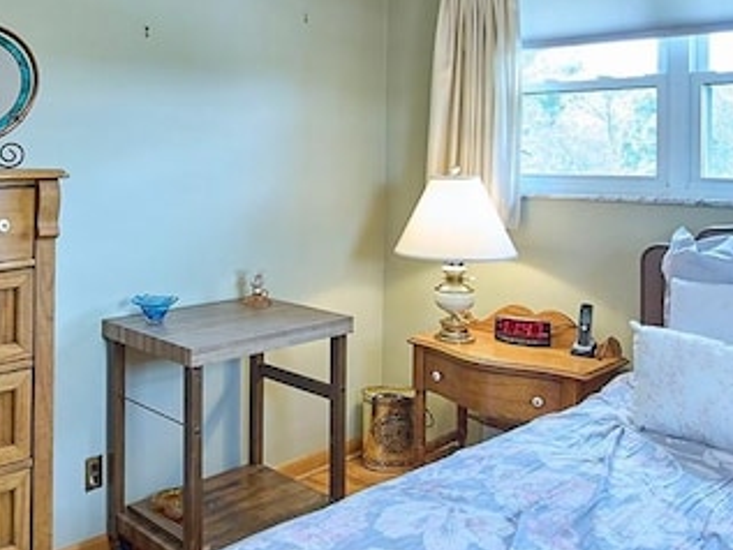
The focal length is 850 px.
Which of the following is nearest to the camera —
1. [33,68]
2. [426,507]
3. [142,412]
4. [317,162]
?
[426,507]

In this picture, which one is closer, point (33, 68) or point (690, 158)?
point (33, 68)

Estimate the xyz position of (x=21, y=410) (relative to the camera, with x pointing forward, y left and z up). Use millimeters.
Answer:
(1991, 842, -330)

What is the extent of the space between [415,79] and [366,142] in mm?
332

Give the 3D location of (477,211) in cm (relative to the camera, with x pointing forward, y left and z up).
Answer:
(326, -40, 23)

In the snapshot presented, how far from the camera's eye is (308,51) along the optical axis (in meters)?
3.49

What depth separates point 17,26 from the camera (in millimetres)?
2466

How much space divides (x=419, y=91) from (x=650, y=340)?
187cm

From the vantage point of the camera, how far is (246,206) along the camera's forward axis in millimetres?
3266

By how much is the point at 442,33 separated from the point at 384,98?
430 millimetres

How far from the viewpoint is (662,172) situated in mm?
3305

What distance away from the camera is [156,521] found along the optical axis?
8.92 feet

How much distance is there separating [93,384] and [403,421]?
142 cm

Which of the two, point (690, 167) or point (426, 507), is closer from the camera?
point (426, 507)

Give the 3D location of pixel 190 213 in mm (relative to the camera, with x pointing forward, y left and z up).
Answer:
(3044, 636, 221)

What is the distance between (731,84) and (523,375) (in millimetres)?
1236

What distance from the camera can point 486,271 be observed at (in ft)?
12.1

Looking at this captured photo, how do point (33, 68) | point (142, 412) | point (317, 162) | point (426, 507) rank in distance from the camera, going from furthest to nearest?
point (317, 162) > point (142, 412) > point (33, 68) > point (426, 507)

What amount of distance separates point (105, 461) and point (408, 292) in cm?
162

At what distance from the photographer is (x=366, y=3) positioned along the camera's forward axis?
3.75 meters

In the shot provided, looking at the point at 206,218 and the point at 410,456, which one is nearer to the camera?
the point at 206,218

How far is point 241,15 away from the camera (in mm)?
3185

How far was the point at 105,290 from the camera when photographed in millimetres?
2766
